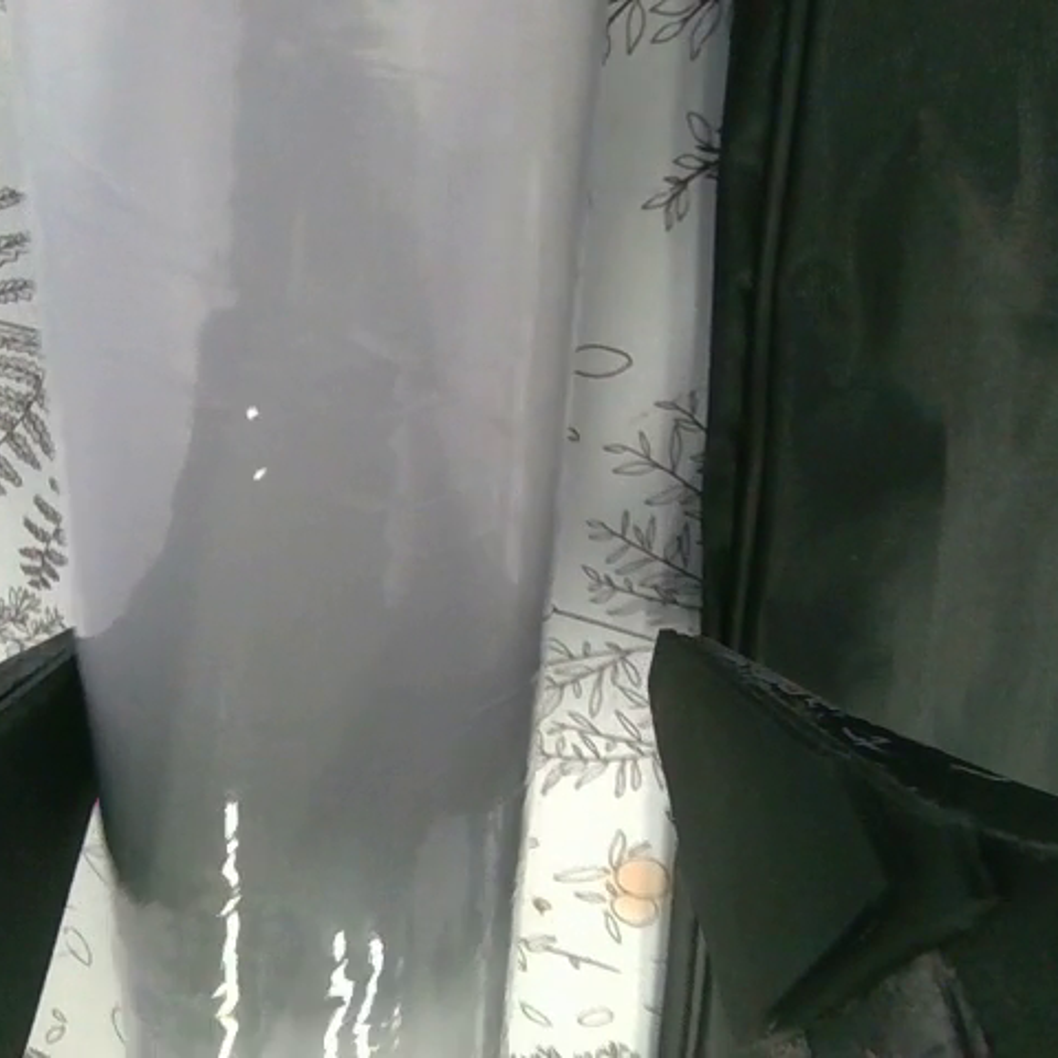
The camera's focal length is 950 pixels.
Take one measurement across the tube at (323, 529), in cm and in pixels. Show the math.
Real size ≈ 6.4 cm
Edge pixels: (73, 529), (549, 529)
Size in pixels = 549 − 73 = 476 px
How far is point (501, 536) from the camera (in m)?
0.12
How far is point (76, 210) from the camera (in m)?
0.11
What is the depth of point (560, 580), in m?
0.16
